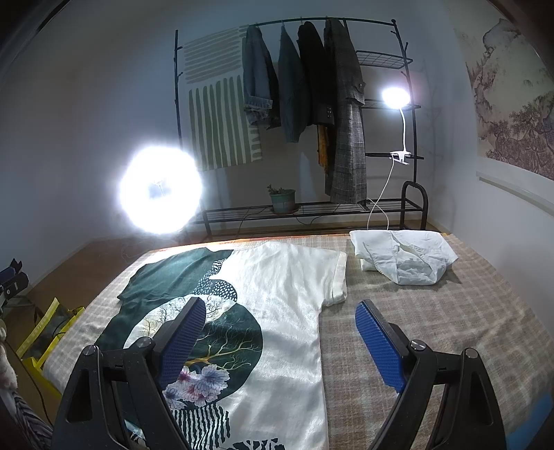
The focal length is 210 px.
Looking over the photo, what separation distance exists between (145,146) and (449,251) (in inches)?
80.85

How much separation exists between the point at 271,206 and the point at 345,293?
1.03 m

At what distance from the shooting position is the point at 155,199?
63.1cm

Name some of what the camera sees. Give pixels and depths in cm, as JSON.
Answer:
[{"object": "crumpled white garment", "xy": [404, 255], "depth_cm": 44.5}]

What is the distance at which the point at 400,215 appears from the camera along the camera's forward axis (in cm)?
133.2

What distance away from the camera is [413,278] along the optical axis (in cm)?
38.0

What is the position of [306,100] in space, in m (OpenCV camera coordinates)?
(0.124, -0.622, 0.792)

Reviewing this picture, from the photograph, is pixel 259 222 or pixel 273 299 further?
pixel 259 222

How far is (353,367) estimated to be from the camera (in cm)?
24.7

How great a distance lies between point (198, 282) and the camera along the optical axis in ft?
1.62

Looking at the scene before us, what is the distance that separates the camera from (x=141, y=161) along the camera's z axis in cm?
55.7

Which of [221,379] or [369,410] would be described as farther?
[221,379]

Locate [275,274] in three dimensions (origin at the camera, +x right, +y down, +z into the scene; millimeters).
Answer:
(-7, 78, 489)

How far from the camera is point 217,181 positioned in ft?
5.21

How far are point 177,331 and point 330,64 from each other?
1.09 m

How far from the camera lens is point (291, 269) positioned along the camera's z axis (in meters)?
0.50

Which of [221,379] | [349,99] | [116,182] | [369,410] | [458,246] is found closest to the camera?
[369,410]

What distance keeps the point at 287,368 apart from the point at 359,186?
907 millimetres
